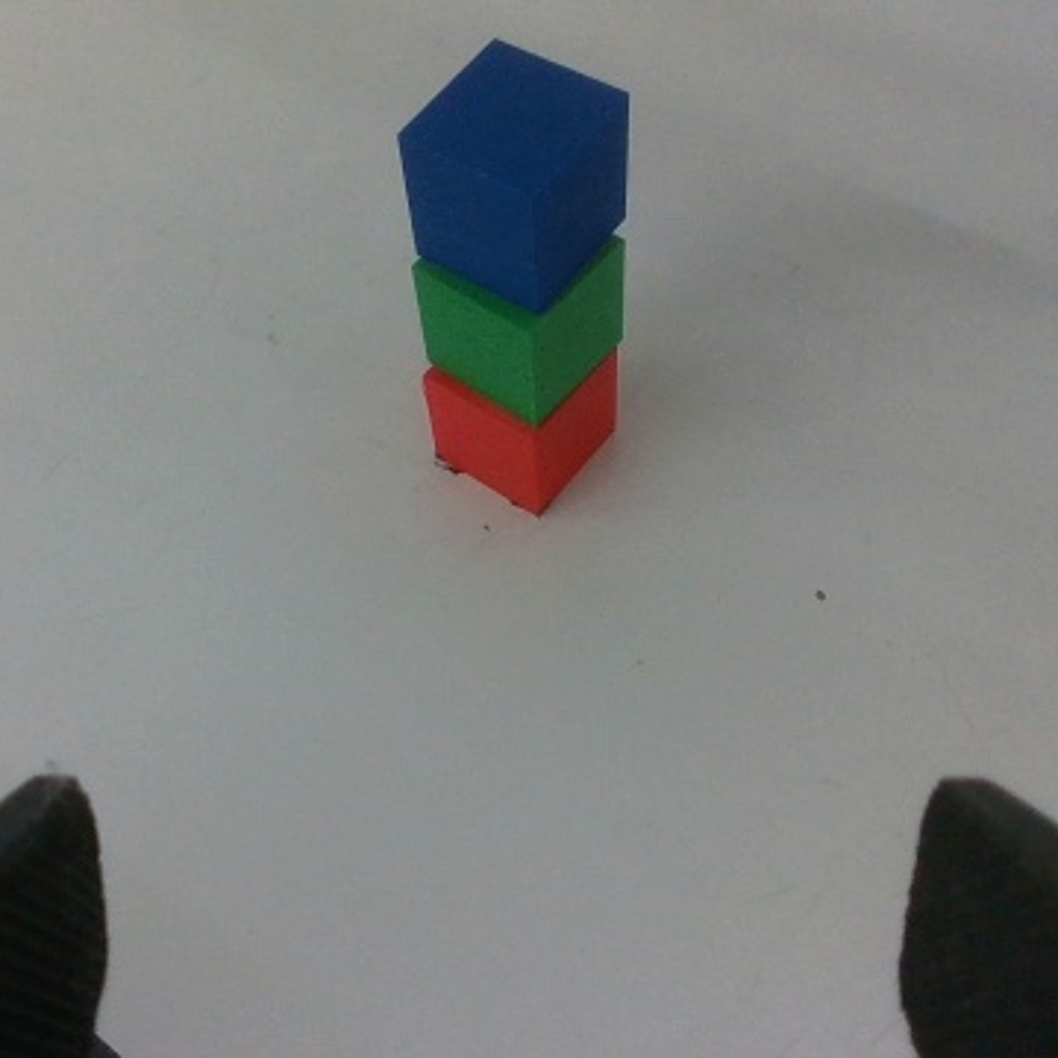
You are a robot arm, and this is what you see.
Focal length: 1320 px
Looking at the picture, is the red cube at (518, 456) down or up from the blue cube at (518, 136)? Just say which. down
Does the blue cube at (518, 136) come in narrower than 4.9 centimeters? no
